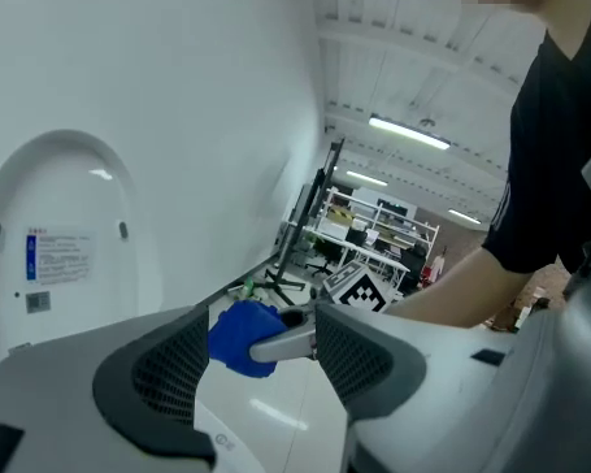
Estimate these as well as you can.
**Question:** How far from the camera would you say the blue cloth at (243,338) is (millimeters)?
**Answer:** 223

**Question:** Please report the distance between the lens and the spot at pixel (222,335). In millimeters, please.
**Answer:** 219

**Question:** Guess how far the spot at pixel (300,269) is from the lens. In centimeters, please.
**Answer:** 314.4

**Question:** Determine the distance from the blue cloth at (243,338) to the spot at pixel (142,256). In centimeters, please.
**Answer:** 36.0

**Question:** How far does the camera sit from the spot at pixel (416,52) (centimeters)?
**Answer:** 115.7

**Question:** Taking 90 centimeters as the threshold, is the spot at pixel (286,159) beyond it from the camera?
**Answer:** yes

